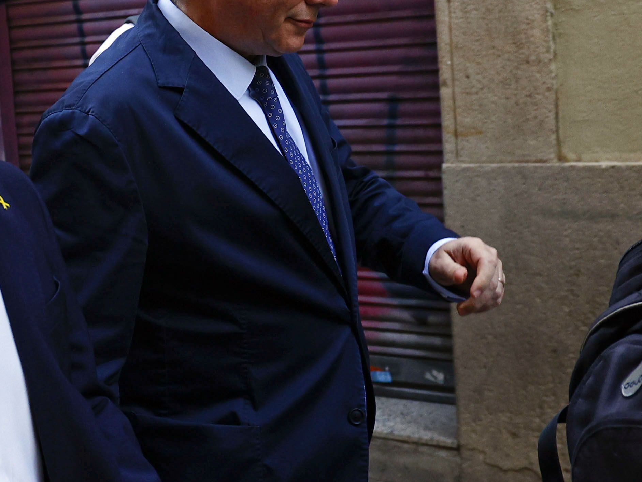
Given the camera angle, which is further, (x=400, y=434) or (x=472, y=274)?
(x=400, y=434)

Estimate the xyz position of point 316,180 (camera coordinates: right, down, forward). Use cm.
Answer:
(-1, -12, 267)

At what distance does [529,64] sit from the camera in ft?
14.0

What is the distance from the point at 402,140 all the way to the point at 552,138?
0.76 meters

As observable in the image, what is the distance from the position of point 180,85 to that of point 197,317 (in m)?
0.44

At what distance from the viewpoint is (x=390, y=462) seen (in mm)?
4824

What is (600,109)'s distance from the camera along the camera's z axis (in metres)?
4.21

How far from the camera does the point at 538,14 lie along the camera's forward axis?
4.23 metres

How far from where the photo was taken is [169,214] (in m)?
2.37

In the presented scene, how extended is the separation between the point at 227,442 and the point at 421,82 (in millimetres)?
2643

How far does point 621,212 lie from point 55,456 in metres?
2.72

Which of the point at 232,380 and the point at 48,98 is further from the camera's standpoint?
the point at 48,98

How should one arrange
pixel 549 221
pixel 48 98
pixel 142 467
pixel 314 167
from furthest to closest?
pixel 48 98 > pixel 549 221 > pixel 314 167 > pixel 142 467

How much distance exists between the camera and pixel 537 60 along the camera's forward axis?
14.0ft

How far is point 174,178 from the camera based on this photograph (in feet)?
7.82

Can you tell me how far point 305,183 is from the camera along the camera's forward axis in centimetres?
260

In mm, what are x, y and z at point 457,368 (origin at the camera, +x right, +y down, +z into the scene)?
(457, 431, 4550)

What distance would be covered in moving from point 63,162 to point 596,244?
2314 millimetres

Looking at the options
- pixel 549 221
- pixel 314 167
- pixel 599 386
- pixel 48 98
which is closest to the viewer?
pixel 599 386

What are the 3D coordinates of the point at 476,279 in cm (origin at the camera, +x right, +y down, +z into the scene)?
(31, 8, 274)

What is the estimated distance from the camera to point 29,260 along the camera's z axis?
6.25 ft

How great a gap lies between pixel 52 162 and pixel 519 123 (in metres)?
2.27

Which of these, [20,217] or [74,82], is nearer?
[20,217]
